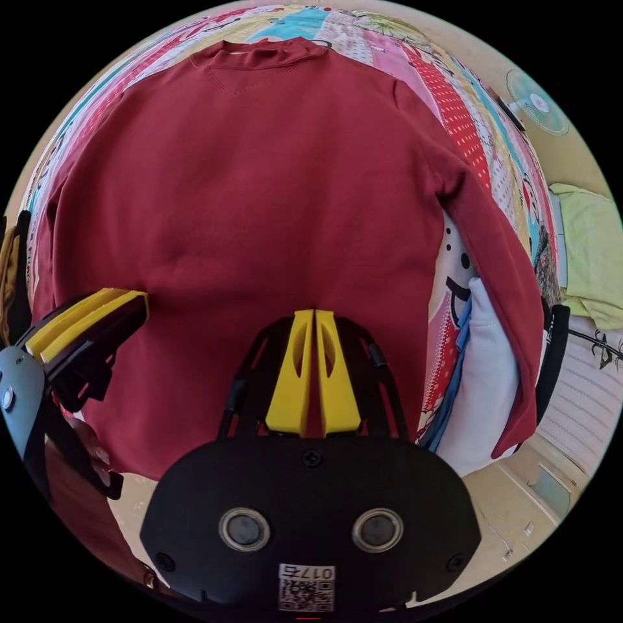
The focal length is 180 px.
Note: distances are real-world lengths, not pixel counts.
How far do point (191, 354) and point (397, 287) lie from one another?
0.582 feet

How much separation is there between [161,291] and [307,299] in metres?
0.115

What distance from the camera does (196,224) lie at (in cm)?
10.7

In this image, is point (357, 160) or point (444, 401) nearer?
point (357, 160)

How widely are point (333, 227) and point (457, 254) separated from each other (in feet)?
0.473

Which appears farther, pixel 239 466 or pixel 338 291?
pixel 338 291

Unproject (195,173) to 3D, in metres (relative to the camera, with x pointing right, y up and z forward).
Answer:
(-0.090, 0.112, 0.096)

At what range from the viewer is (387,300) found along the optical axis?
5.54 inches

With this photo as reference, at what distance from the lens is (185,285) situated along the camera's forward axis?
11.3cm

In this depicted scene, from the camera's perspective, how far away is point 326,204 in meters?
0.123

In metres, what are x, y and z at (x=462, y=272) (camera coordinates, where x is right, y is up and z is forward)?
(0.170, 0.051, 0.159)

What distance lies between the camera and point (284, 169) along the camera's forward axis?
110 mm

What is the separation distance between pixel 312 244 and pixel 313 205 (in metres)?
0.031

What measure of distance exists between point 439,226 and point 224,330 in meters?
0.208

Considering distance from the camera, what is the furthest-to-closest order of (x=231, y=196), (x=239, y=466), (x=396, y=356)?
(x=396, y=356) > (x=231, y=196) > (x=239, y=466)

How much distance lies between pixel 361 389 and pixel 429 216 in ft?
0.525

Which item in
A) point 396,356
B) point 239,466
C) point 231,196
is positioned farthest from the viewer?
point 396,356

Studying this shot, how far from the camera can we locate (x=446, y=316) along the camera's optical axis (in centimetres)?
16.5

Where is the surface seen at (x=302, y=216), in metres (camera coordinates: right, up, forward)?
(-0.006, 0.075, 0.121)

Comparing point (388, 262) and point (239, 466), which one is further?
point (388, 262)

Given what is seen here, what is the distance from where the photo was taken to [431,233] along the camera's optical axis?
13.3cm

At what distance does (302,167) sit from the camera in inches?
4.40

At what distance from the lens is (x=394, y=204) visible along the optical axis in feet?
0.402
